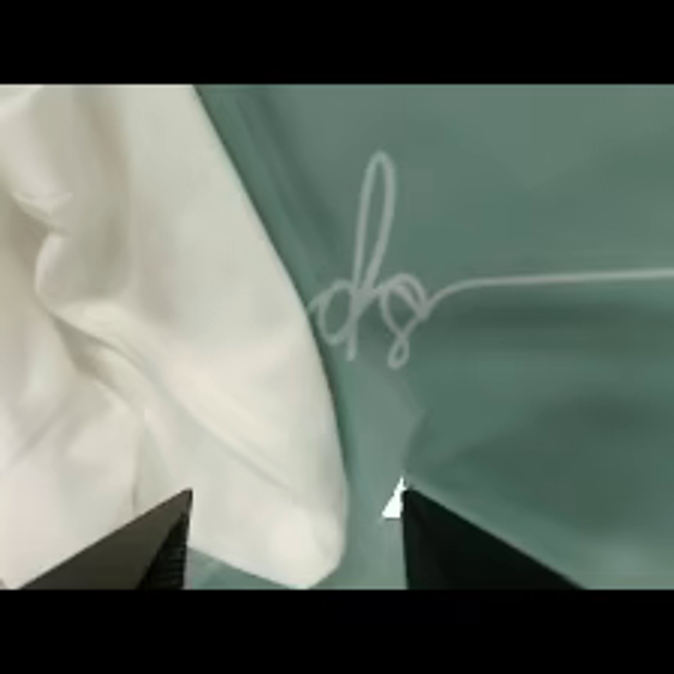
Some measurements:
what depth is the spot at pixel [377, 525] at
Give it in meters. Roughly 0.166 m.
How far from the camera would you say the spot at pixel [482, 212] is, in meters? Roughly 0.125 m.
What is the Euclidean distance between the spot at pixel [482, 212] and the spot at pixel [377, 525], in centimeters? Roughly 7.9 cm.
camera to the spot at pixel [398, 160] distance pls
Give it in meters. Roughly 0.123 m.
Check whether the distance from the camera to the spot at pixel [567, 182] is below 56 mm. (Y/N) N.
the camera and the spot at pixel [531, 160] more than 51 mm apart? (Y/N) Y.
